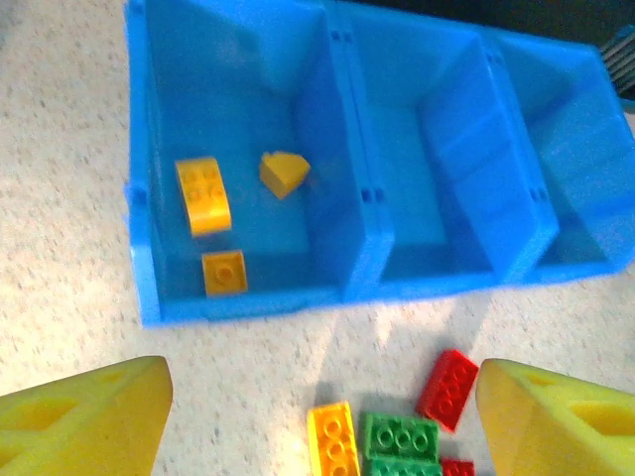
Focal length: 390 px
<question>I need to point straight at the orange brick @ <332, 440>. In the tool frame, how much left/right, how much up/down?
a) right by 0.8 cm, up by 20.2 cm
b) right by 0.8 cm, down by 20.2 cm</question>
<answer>b) right by 0.8 cm, down by 20.2 cm</answer>
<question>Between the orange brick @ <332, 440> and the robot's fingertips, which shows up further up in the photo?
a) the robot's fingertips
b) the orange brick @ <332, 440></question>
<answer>a) the robot's fingertips</answer>
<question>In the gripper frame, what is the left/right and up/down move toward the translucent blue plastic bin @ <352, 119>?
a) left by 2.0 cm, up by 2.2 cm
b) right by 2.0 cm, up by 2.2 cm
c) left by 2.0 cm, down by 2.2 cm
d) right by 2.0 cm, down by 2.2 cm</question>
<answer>b) right by 2.0 cm, up by 2.2 cm</answer>
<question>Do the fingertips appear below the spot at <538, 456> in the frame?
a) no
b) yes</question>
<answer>a) no</answer>
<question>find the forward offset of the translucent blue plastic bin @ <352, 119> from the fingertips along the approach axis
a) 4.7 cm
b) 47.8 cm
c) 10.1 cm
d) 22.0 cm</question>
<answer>d) 22.0 cm</answer>
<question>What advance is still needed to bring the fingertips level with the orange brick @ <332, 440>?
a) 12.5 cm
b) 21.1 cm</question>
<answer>a) 12.5 cm</answer>
